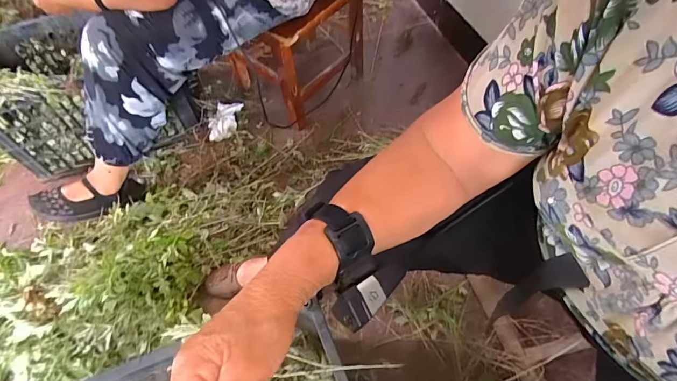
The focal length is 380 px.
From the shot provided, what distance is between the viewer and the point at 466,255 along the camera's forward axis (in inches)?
16.80

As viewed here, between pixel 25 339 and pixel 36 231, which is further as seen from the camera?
pixel 36 231

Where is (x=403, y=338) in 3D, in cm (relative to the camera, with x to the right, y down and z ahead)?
(12.4, 28.4, 73.6)

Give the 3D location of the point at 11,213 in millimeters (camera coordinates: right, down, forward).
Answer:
(-844, 60, 990)

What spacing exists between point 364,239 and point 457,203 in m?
0.113

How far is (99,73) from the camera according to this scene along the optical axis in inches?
27.74

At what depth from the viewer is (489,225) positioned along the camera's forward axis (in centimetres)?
41.7

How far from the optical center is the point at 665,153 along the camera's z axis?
8.02 inches

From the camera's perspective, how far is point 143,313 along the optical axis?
78.6cm

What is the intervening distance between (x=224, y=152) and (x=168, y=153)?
188mm

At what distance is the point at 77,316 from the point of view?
30.19 inches

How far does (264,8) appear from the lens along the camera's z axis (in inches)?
30.60

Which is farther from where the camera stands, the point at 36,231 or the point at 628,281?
the point at 36,231

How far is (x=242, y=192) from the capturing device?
0.941 metres

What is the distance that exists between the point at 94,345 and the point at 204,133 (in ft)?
1.976

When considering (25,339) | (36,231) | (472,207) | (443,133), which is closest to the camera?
(443,133)

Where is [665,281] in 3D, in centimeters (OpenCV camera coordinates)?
(19.2, 5.3, 22.6)

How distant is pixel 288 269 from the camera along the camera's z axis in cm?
28.6

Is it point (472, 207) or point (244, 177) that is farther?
point (244, 177)

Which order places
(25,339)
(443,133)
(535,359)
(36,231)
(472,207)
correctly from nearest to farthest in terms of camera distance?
(443,133), (472,207), (535,359), (25,339), (36,231)

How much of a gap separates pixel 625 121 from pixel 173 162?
1044mm

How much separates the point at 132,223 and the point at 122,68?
0.344 metres
